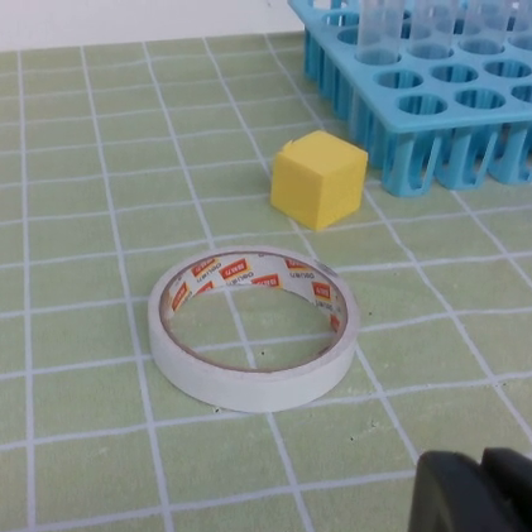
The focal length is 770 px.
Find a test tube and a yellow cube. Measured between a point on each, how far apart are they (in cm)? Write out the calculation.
Test tube: pixel (386, 32), depth ≈ 45.3 cm
Yellow cube: pixel (319, 169), depth ≈ 39.6 cm
Offset across the image ≈ 10.3 cm
Depth offset = 45.3 - 39.6 = 5.7 cm
Straight-line distance = √(offset across the image² + depth offset²) = √(10.3² + 5.7²) = 11.8 cm
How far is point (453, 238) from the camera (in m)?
0.409
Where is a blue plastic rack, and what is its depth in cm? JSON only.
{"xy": [464, 116], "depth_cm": 40.4}
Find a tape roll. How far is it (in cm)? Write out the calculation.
Pixel: (248, 391)
Edges: (150, 333), (359, 326)
Apparent span = √((359 - 150)² + (333 - 326)²) = 209 px
True span ≈ 9.0 cm
Distance from the camera = focal length · true span / apparent span = 770 · 9.0 / 209 = 33.2 cm
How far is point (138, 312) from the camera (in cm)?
36.6
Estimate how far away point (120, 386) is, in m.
0.328
